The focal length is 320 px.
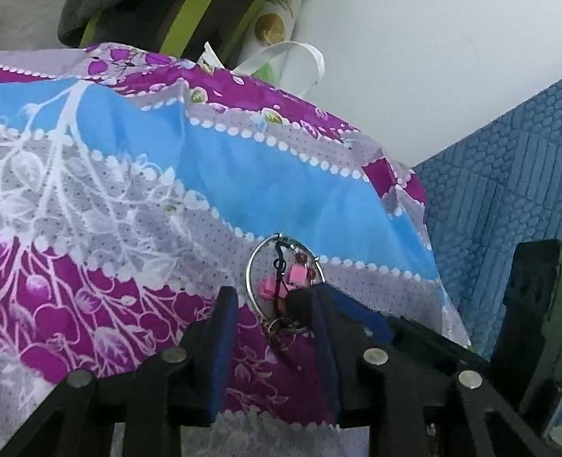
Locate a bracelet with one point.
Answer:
(252, 267)

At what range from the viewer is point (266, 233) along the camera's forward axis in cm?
20.0

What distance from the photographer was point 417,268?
0.719 feet

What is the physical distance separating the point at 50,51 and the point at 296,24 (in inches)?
21.73

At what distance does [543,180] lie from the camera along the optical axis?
23.4 centimetres

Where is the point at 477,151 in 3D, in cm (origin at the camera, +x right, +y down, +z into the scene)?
(20.9, -7.9, 28.4)

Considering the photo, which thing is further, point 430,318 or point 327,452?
point 430,318

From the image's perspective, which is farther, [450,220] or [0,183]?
[450,220]

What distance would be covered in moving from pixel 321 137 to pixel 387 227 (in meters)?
0.082

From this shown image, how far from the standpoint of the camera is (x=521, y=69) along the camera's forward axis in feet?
0.879

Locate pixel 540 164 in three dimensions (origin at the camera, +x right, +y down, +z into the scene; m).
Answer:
(0.259, -0.059, 0.235)

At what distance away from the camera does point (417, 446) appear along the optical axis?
0.158ft

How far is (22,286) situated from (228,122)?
0.157m

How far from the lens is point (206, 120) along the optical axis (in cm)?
19.1

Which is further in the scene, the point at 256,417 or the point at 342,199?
the point at 342,199

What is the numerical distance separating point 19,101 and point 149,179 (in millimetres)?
93

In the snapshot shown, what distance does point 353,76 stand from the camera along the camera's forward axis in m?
0.496

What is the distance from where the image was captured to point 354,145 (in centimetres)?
31.7
